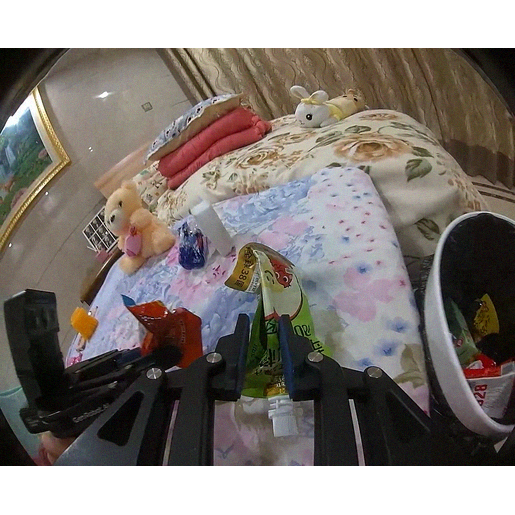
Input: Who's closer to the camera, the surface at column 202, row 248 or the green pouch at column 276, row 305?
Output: the green pouch at column 276, row 305
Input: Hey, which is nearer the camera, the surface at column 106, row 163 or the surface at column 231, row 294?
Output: the surface at column 231, row 294
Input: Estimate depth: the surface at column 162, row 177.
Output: 1.052 m
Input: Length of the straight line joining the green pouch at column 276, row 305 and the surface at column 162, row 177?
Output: 1.283 m
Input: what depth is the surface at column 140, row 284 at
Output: 0.380 m
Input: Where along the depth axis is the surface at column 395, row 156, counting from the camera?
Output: 0.267 m
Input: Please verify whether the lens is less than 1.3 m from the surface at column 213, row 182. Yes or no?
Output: yes
